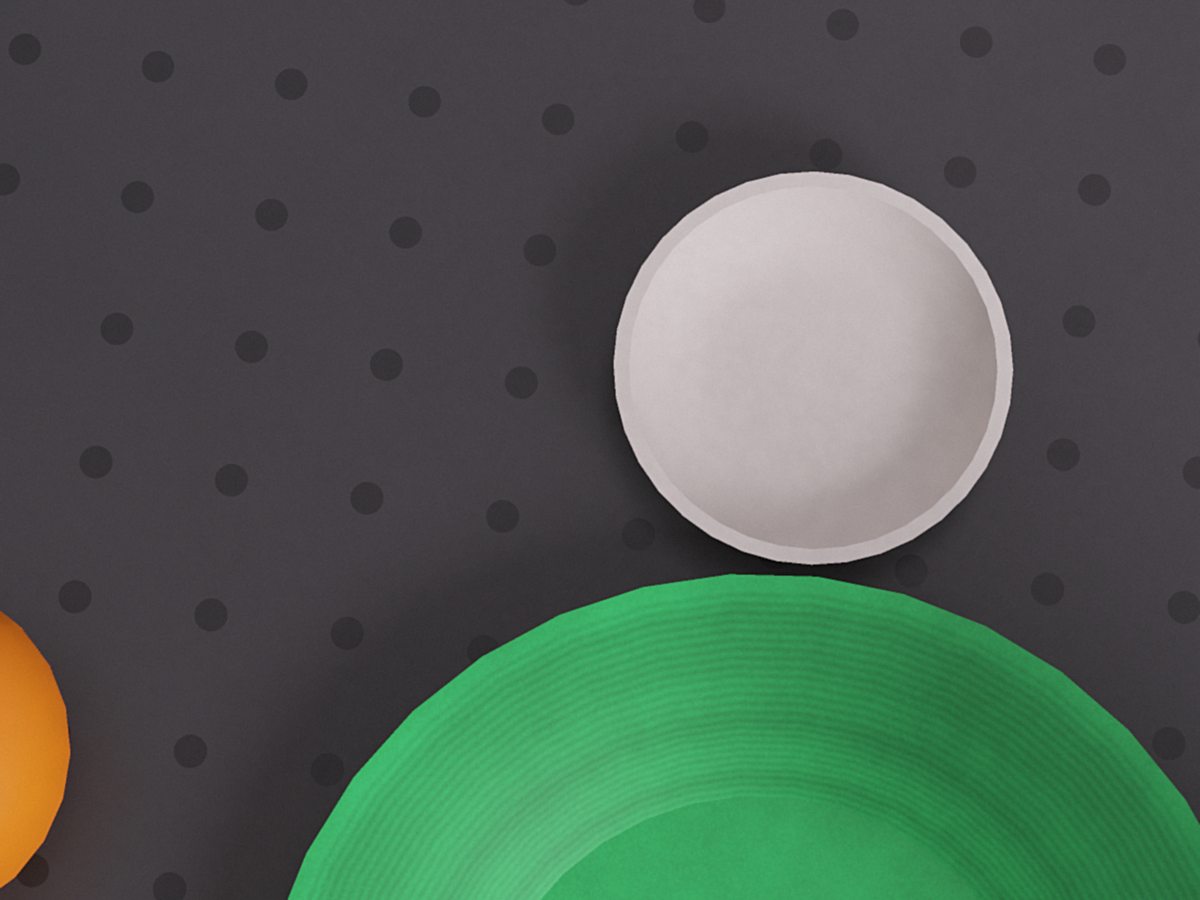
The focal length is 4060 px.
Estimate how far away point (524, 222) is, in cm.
82.4
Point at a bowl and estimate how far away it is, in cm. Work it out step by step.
Pixel: (813, 368)
Edge pixels: (673, 228), (952, 507)
Span in the image = √((952 − 673)² + (507 − 228)²) = 395 px
Physical span ≈ 7.8 cm
Distance = focal length × physical span / span in the image = 4060 × 7.8 / 395 = 80.2 cm
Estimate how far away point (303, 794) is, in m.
0.805
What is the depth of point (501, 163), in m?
0.826
